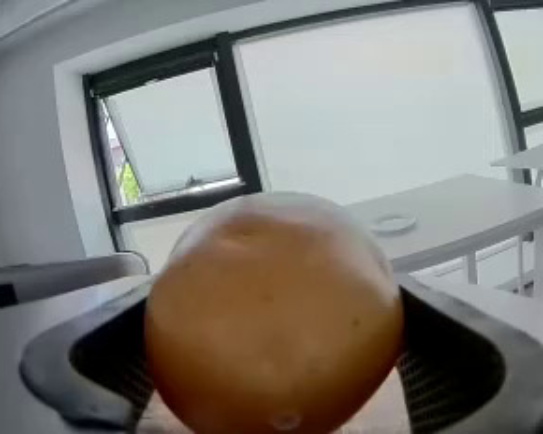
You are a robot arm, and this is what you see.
- Give the pixel coordinates of a white table.
= (470, 208)
- The spot at (484, 167) from the small white round dish @ (390, 225), distance? (in feet) Digits only.
= 3.9
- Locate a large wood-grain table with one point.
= not in view
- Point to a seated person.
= can't see any seated person
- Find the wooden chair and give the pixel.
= no wooden chair visible
